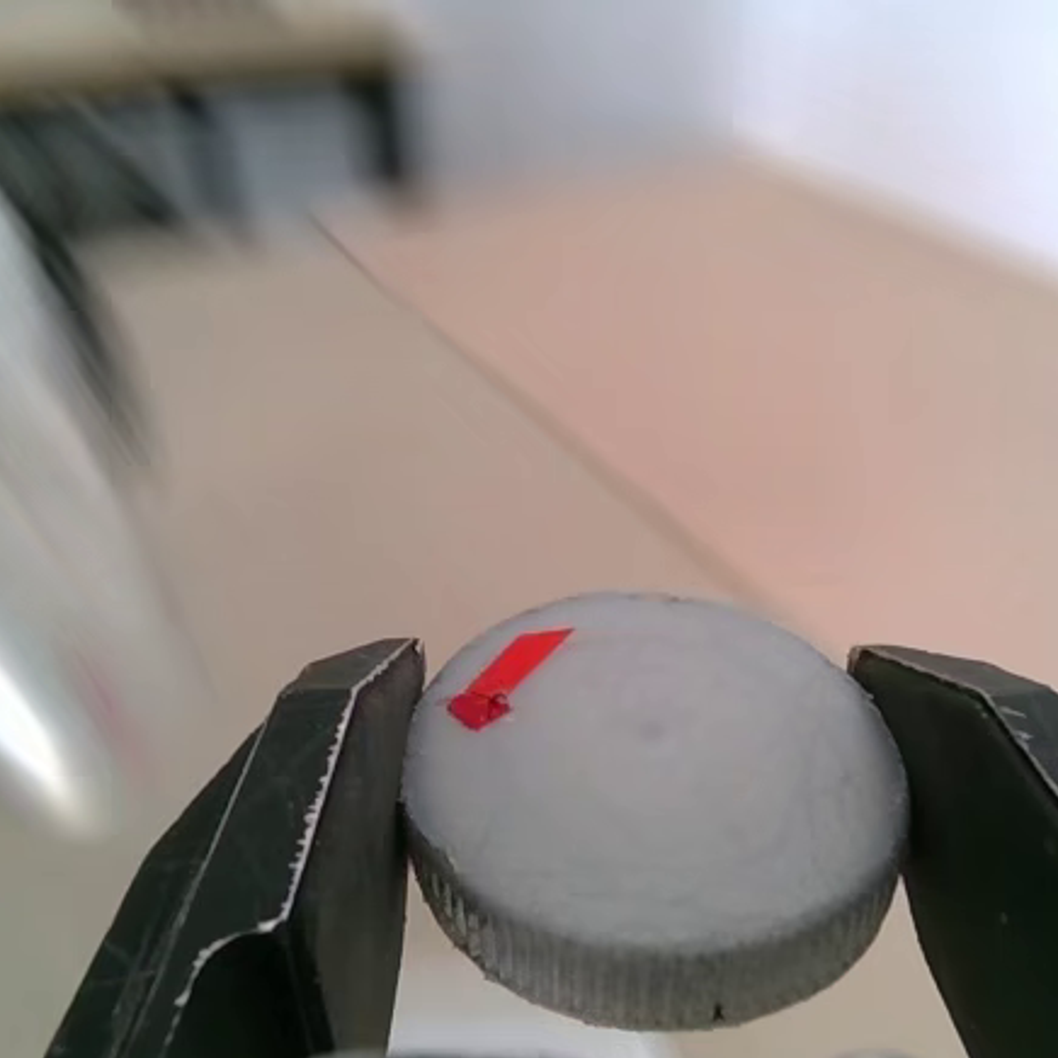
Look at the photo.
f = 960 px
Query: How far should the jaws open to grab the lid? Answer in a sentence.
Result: A grasp on the lid requires a jaw opening of about 4.3 cm.
